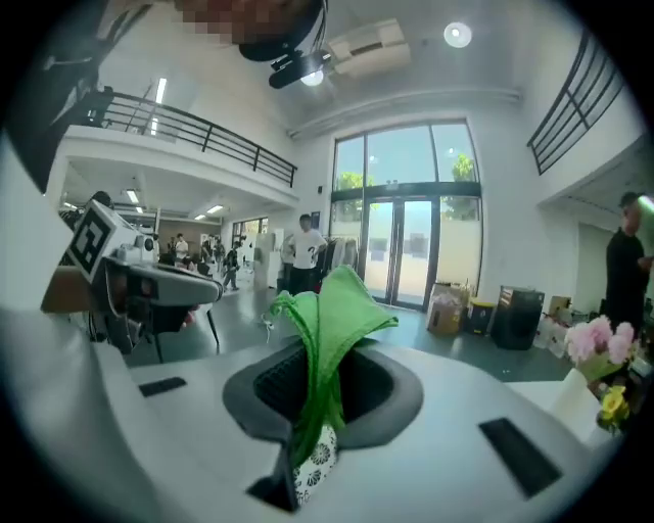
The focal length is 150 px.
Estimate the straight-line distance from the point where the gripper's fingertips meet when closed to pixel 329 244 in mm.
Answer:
3343

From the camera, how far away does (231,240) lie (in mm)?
6644

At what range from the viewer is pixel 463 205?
2.353 meters

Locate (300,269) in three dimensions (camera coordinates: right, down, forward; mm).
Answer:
(-440, 187, 2632)

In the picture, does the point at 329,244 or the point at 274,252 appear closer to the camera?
the point at 329,244

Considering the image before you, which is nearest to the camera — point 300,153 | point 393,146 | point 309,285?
point 309,285

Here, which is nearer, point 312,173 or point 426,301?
point 426,301

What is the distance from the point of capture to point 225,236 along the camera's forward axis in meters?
6.817

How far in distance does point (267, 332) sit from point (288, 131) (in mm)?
5237

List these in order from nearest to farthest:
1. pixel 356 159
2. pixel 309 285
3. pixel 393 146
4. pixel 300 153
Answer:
pixel 309 285
pixel 393 146
pixel 356 159
pixel 300 153

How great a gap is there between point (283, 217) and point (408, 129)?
415.4 cm

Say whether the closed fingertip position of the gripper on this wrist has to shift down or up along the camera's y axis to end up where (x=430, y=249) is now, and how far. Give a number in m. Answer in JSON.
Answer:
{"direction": "up", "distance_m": 0.226}

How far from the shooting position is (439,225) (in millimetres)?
2623

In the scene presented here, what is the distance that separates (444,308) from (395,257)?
57.02 inches

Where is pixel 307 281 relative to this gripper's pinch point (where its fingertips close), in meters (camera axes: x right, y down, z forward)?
(-0.327, 0.347, 2.521)

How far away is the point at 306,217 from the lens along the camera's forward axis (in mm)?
2527

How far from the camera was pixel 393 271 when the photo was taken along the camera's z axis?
123.86 inches

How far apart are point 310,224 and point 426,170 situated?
9.130 feet

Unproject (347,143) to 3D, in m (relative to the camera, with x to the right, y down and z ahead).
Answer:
(0.605, -3.224, 3.696)

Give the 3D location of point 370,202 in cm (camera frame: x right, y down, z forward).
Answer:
(103.8, -131.3, 342.7)

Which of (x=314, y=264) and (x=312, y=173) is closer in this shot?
(x=314, y=264)

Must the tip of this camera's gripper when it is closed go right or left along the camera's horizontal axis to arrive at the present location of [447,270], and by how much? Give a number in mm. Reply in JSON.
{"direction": "right", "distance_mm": 2359}

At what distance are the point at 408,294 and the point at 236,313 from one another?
3.284m

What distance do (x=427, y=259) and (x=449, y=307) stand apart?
1.145 meters

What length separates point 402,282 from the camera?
9.991 feet

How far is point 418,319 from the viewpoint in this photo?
245.9 cm

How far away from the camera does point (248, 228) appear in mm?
6129
